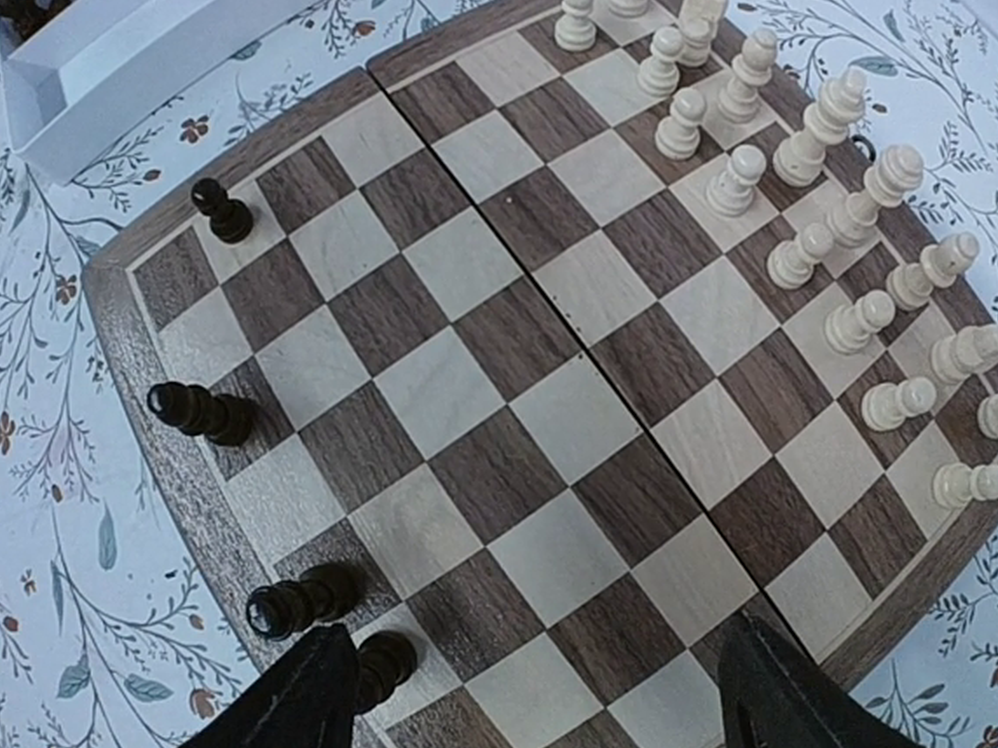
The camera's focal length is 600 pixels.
(1) how to center the jaws on the white tray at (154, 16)? left or right, up or down, how much
I need it in centimetres.
Solution: left by 21.5, then up by 15.2
(2) From the wrist camera view, how far is the board at (566, 478) from the fingertips? I need it in centimetres.
Solution: 7.9
(3) Figure out the three-component gripper-frame offset to the dark pawn at (232, 220). I need it in centimetres.
Solution: left by 10.2, then up by 5.0, then forward by 12.4
(4) What advance is still needed to bring the fingertips level with the white tray? I need it in centimetres.
Solution: 25.5
